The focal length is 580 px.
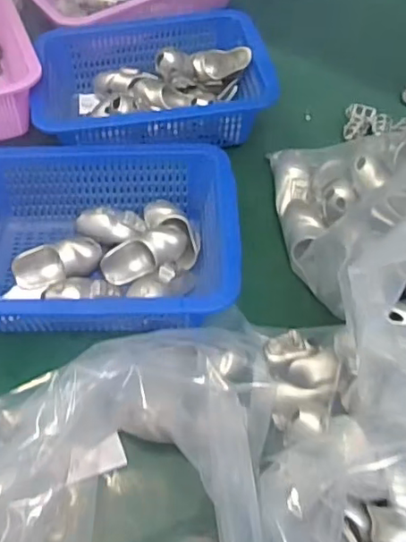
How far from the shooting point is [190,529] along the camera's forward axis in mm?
429

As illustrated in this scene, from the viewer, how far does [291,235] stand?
1.853 feet

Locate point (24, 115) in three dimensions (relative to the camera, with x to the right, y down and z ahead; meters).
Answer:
(-0.196, -0.171, 0.617)

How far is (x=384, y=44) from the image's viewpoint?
0.863m

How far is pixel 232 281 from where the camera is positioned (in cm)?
46.8

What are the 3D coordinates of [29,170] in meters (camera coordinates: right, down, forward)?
(-0.176, -0.102, 0.572)

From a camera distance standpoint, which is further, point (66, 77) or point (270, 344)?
point (66, 77)

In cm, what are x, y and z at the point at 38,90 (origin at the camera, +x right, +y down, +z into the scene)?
(-18.0, -19.8, 61.6)

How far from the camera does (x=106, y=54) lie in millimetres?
707

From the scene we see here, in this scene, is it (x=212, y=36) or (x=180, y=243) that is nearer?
(x=180, y=243)

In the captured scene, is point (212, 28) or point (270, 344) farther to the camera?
point (212, 28)

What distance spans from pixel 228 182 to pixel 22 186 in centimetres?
21.3

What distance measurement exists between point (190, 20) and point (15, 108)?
0.245 metres

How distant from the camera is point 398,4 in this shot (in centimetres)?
88.6

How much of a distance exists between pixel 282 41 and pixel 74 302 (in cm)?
57.6

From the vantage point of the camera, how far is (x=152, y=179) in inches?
22.85

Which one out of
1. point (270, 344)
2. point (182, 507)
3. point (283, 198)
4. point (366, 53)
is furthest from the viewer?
point (366, 53)

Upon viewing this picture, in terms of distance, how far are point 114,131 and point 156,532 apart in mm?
388

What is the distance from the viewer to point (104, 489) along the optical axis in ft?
1.473

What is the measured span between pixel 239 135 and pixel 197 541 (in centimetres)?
40.8

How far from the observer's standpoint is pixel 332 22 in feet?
2.912

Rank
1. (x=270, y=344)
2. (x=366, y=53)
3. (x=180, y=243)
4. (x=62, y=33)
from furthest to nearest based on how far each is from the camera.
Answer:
(x=366, y=53) → (x=62, y=33) → (x=180, y=243) → (x=270, y=344)

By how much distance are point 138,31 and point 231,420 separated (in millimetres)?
514
